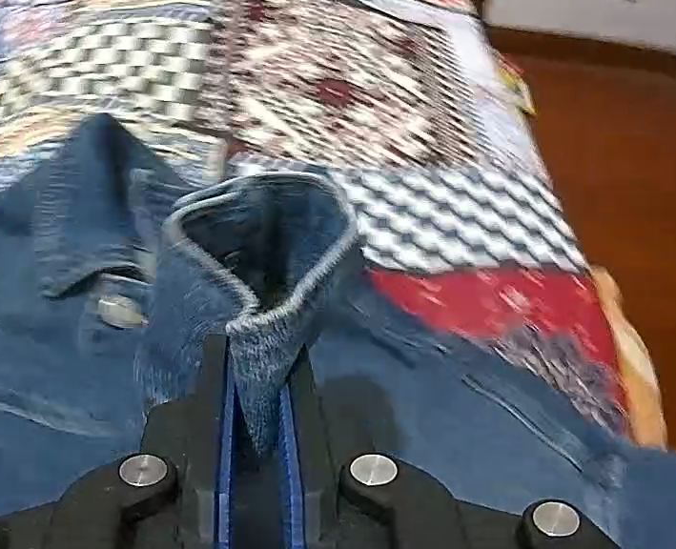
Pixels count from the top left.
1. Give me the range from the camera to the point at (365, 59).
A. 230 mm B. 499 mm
B. 499 mm
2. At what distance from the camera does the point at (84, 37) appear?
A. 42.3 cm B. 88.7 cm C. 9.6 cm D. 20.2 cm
A. 42.3 cm
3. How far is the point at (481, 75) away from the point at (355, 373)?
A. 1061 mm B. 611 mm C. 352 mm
C. 352 mm
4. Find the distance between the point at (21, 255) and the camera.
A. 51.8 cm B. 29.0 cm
B. 29.0 cm
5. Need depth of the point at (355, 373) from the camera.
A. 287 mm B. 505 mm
A. 287 mm
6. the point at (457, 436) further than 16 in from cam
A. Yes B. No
B. No
